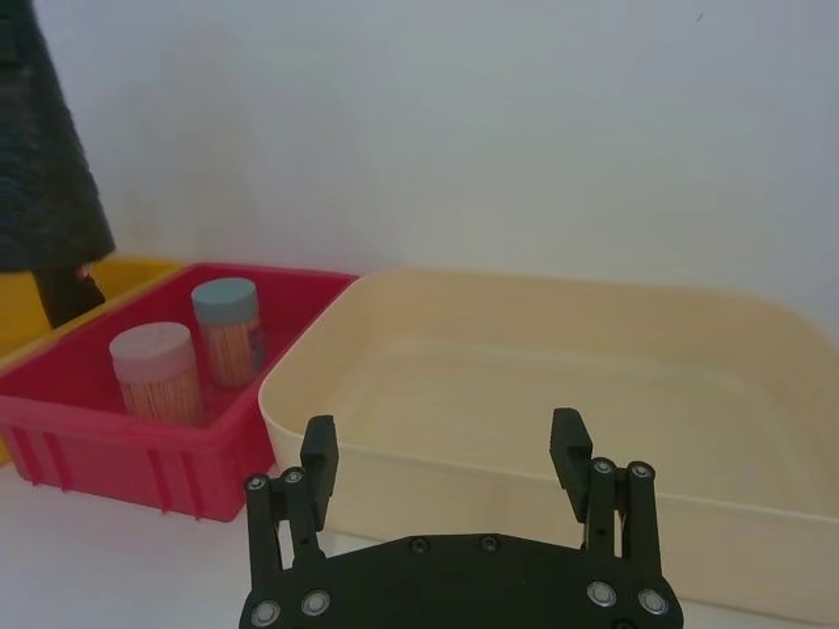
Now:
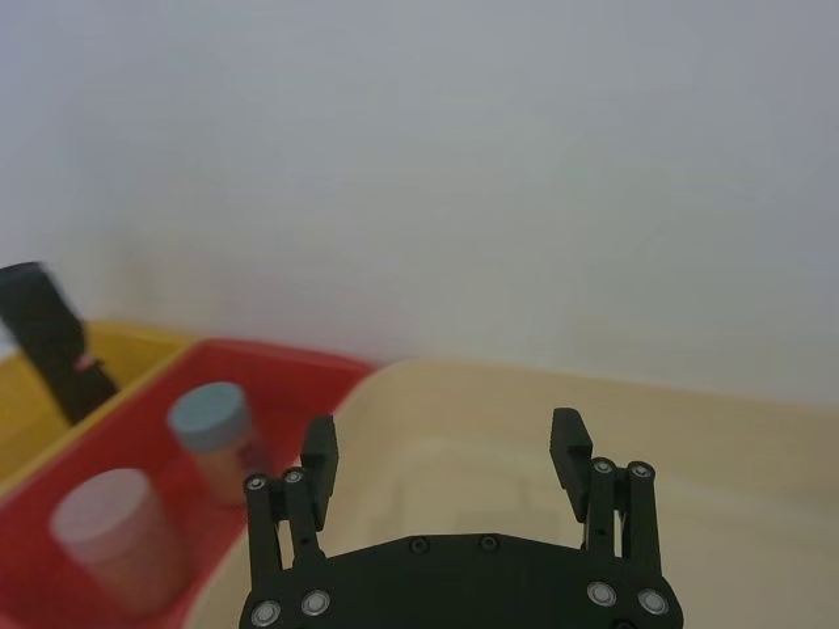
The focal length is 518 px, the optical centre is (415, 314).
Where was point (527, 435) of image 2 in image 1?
[529, 330]
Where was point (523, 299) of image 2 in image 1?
[537, 219]
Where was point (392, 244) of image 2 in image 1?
[443, 177]
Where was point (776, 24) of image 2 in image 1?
[707, 36]
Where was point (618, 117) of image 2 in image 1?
[616, 86]
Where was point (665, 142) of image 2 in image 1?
[643, 103]
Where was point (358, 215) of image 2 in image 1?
[420, 153]
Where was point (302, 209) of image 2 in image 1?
[373, 148]
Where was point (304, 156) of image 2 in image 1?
[387, 105]
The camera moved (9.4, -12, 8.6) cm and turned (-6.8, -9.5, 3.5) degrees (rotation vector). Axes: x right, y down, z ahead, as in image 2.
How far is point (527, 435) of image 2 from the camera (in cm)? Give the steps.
Same point in image 1: (529, 330)
Lens distortion: small
Without the rotation = (529, 330) rotated by (6.8, 9.5, -3.5) degrees = (623, 257)
Parallax in y = 257 − 435 = -178 px
Pixels from centre = 257 − 314 = -57 px
Depth = (focal length × move down − pixels from centre × move ahead) / parallax = (518 × (-12) − (-57) × 8.6) / (-178) = (-6216 − (-490.2)) / (-178) = -5725.8 / (-178) = 32.2 cm
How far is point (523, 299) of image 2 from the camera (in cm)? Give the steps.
Same point in image 1: (537, 219)
Lens distortion: small
Without the rotation = (537, 219) rotated by (6.8, 9.5, -3.5) degrees = (629, 136)
Parallax in y = 136 − 299 = -163 px
Pixels from centre = 136 − 314 = -178 px
Depth = (focal length × move down − pixels from centre × move ahead) / parallax = (518 × (-12) − (-178) × 8.6) / (-163) = (-6216 − (-1530.8)) / (-163) = -4685.2 / (-163) = 28.7 cm
